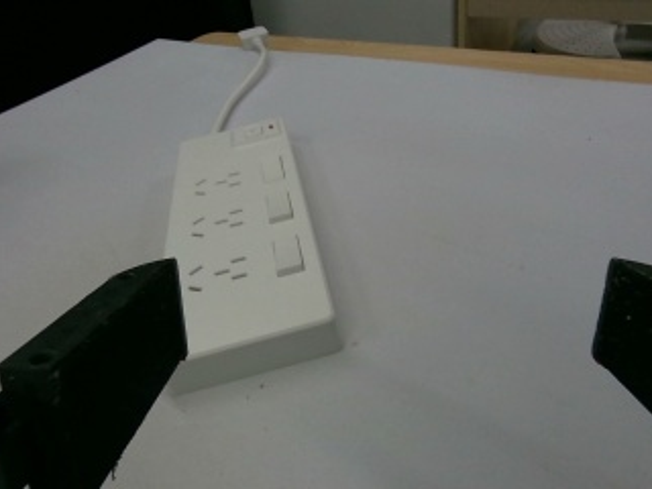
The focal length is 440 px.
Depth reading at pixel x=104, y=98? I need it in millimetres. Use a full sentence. The distance between the lens and pixel x=104, y=98 is 537 mm.
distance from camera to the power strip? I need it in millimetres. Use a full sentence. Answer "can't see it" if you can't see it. From where the picture was taken, the power strip is about 246 mm away.
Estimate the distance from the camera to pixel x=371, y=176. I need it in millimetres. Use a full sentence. The photo places pixel x=371, y=176 at a depth of 316 mm.
